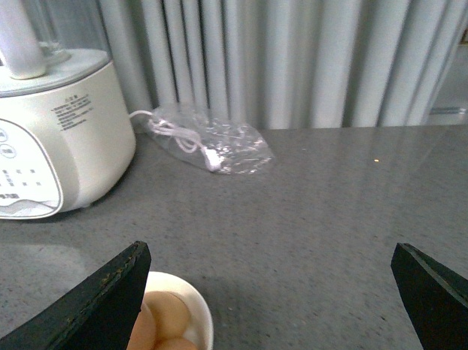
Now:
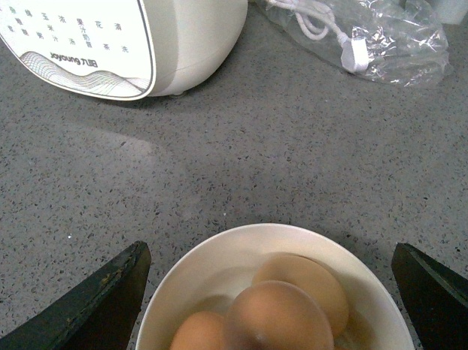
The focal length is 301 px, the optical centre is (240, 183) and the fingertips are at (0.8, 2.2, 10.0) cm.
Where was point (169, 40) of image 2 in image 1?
[70, 173]
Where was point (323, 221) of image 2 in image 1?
[187, 272]
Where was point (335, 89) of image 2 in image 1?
[202, 183]
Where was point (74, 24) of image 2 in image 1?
[1, 173]
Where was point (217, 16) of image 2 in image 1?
[106, 150]
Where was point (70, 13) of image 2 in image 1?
out of view
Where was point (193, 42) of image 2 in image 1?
[90, 170]
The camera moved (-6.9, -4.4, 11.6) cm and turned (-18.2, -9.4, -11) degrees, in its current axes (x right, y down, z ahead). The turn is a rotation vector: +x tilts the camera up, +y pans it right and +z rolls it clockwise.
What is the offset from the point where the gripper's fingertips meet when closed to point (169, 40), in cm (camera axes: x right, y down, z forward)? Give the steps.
In image 1: (70, 173)
Lens distortion: small, but the point shifts too little to triangulate reliably
Estimated depth: about 22.4 cm
Right of the camera: about -5.3 cm
Down from the camera: about -10.8 cm
Offset = (right, down, depth) - fingertips = (-5.3, -10.8, 22.4) - (0.8, 2.2, 10.0) = (-6.1, -13.0, 12.4) cm
Between the fingers? no
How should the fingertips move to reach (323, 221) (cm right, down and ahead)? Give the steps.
In image 1: (187, 272)
Lens distortion: small
With the camera's turn undone = (187, 272) rotated by (18.2, 9.4, 11) degrees = (232, 167)
Parallax in x = 232 - 323 = -91 px
Pixels from centre = 232 - 240 = -8 px
Depth = (focal length * move right - pixels from centre * move ahead) / parallax = (301 * (-6.9) - (-8) * 11.6) / (-91) = (-2076.9 - (-92.8)) / (-91) = -1984.1 / (-91) = 21.8 cm
Right of the camera = (x - centre x) * depth / focal length = (323 - 240) * 21.8 / 301 = 6.0 cm
Down from the camera = (y - centre y) * depth / focal length = (221 - 183) * 21.8 / 301 = 2.8 cm
Offset = (right, down, depth) - fingertips = (6.0, 2.8, 21.8) - (0.8, 2.2, 10.0) = (5.2, 0.6, 11.8) cm
Between the fingers? no
